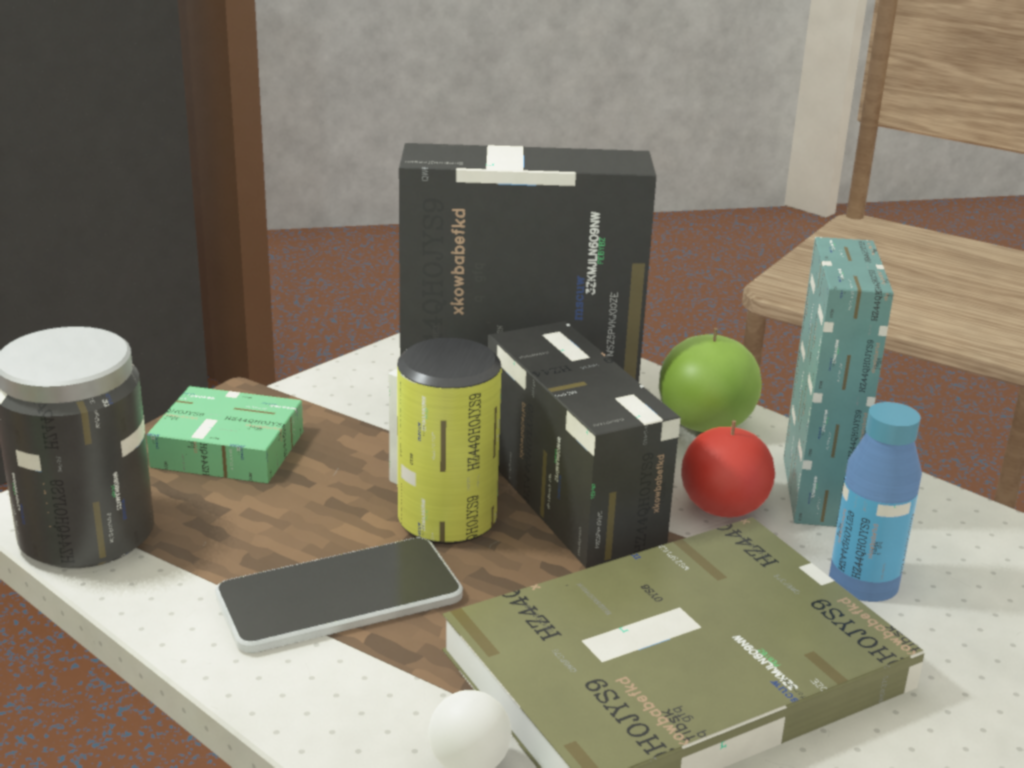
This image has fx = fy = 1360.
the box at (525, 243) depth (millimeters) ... 963
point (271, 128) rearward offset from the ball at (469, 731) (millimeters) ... 2523
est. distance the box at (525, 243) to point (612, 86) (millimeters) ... 2468
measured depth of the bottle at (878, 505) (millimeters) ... 819
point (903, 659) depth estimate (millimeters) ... 760
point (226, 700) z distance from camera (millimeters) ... 750
